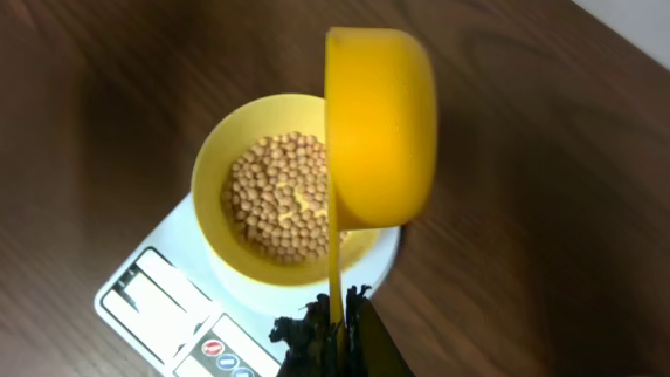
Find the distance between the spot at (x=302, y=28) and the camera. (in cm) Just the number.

34.3

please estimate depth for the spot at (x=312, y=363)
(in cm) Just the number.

6.9

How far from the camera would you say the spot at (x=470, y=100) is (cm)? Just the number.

34.4

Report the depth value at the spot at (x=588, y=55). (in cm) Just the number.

36.7

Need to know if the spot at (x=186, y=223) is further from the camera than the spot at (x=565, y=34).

No

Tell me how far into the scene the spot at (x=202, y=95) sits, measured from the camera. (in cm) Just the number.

32.1

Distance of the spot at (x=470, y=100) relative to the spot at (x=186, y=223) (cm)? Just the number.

26.3

